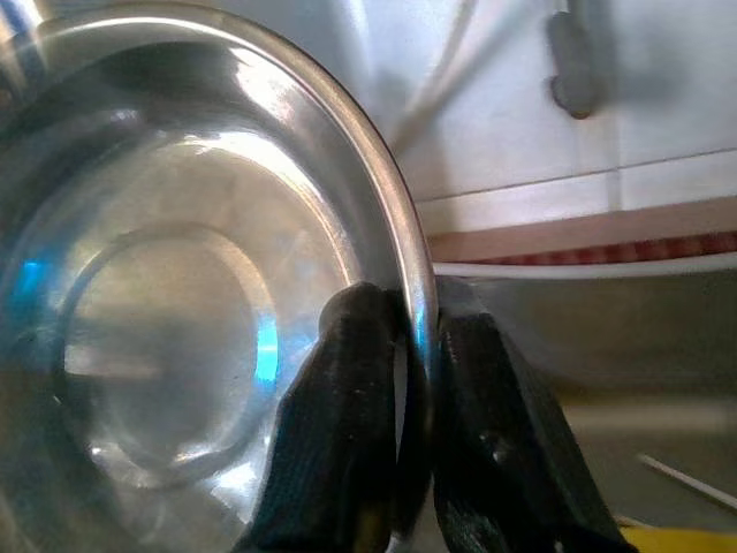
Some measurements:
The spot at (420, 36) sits 37.1cm from the camera.
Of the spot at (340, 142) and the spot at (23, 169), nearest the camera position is the spot at (340, 142).
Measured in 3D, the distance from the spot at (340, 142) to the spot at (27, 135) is 10.1cm.
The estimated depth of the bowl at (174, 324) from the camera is 13.5cm.
